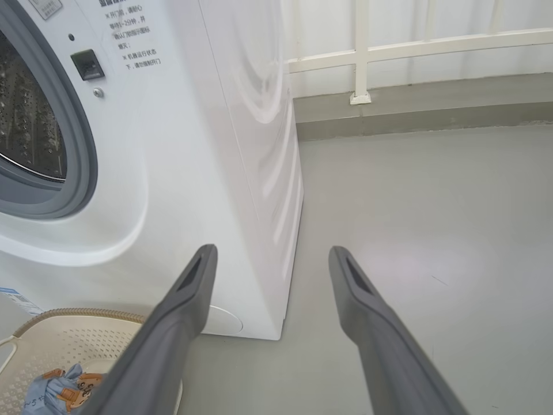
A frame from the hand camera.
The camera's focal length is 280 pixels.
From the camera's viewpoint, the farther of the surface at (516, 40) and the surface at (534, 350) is the surface at (516, 40).
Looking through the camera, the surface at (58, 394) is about 15.0 inches away.
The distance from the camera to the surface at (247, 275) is 13.9 inches.
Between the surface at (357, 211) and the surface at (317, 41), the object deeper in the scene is the surface at (317, 41).
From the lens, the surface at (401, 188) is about 29.2 inches away.
